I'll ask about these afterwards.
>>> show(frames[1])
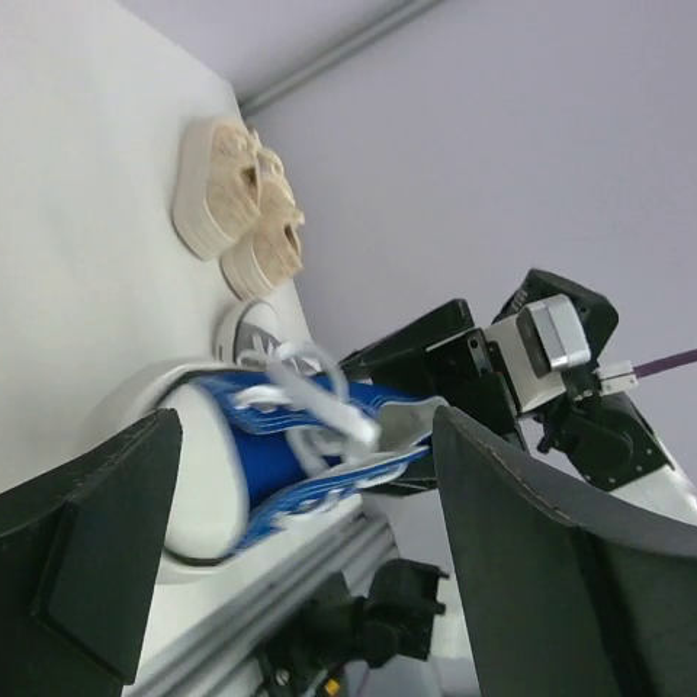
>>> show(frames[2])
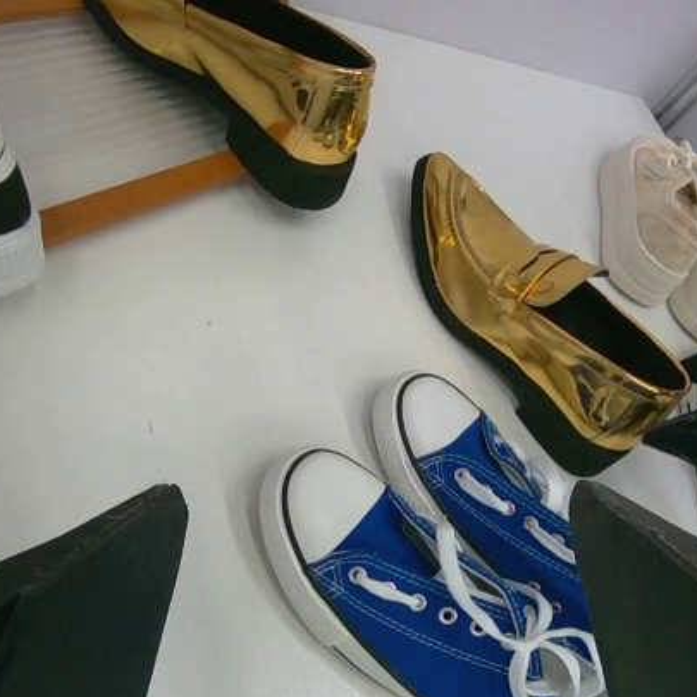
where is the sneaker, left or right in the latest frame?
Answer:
right
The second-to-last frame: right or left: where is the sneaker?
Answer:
left
